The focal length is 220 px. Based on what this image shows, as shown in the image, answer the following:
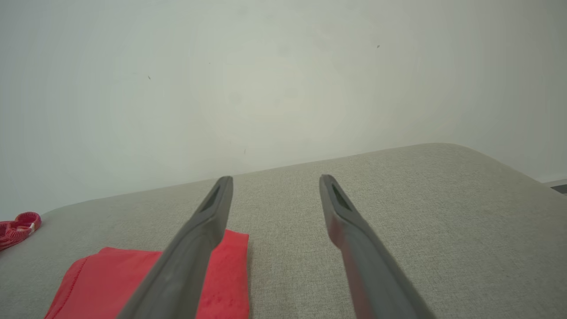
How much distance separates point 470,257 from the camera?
205 mm

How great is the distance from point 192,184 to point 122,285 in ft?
0.900

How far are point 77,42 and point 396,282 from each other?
810mm

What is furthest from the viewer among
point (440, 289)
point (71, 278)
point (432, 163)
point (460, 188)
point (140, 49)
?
point (140, 49)

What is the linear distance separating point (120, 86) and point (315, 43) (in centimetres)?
51.3

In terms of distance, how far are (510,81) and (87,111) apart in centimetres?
112.9

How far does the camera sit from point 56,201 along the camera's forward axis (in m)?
0.725

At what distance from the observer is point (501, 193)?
0.273 metres

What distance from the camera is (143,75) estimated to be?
1.802 ft

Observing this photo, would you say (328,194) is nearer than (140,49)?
Yes

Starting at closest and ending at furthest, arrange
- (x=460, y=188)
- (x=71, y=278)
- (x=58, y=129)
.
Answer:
1. (x=71, y=278)
2. (x=460, y=188)
3. (x=58, y=129)

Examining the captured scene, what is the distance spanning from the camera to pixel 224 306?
0.194 meters

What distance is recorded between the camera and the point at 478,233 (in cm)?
22.6

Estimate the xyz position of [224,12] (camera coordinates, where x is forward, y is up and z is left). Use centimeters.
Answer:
(48.8, 37.2, 13.5)

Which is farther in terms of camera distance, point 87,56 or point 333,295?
point 87,56

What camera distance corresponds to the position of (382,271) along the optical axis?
64 mm

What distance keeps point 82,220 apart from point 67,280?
0.822 ft

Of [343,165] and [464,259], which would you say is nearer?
[464,259]

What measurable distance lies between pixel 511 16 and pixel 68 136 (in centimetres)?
120.8

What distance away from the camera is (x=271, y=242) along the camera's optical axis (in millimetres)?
266

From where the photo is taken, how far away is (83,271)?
23.7 cm

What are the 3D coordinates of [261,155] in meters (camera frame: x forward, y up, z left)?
(0.627, 0.059, 0.066)

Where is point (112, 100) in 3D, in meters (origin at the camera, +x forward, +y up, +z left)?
(0.577, 0.205, 0.466)
